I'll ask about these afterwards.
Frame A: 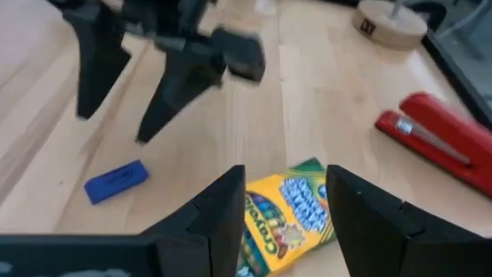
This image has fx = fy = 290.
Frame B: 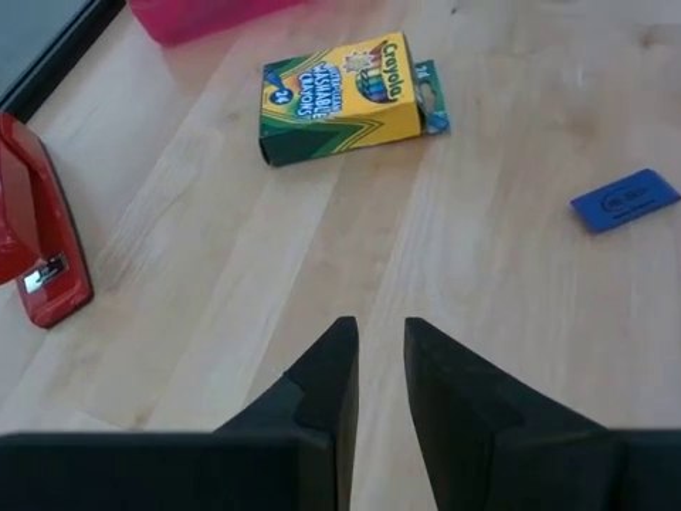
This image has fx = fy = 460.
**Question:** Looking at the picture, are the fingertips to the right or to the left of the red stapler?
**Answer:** right

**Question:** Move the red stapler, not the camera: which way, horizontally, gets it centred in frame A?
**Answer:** left

